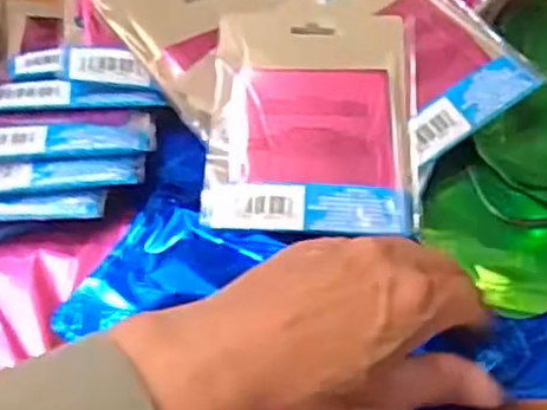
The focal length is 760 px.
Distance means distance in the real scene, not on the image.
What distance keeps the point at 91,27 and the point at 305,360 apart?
328mm

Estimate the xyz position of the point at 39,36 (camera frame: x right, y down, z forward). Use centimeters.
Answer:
(-17.3, -12.5, 57.2)

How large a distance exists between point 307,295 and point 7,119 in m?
0.28

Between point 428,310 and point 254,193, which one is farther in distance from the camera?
point 254,193

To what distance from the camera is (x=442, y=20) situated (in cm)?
48.2

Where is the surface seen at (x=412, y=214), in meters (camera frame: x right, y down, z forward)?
(0.078, 0.005, 0.418)

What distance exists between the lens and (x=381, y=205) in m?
0.42

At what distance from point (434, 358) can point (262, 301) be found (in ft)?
0.27

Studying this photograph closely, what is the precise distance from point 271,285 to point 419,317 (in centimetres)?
6.0

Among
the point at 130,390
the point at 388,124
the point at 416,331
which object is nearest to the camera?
the point at 130,390

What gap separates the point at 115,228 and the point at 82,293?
5.1cm

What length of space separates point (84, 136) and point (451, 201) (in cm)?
22.5

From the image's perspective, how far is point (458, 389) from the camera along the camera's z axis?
0.32 meters

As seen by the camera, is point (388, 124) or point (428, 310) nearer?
point (428, 310)

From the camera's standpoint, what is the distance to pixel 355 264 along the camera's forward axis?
30.8 centimetres

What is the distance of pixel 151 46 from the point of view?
1.650 feet

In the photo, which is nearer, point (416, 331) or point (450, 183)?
point (416, 331)

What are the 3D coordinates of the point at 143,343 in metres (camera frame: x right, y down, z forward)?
(-0.045, 0.049, 0.269)

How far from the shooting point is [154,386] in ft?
0.84

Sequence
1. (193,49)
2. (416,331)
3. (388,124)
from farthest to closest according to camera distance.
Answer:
(193,49) → (388,124) → (416,331)

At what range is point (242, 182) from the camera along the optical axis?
42.9 centimetres

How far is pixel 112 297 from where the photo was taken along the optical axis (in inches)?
16.29

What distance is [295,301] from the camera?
289 millimetres
